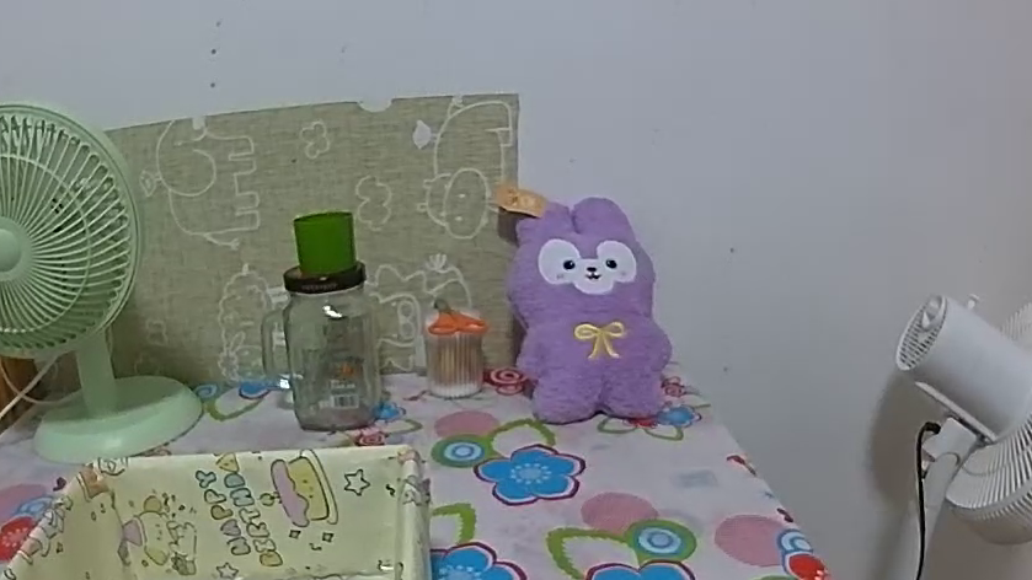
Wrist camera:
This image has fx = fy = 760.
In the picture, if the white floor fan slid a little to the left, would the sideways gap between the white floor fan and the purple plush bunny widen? No
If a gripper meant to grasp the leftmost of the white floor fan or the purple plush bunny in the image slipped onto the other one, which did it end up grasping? The white floor fan
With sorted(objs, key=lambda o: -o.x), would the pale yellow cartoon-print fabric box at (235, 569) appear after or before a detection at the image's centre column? After
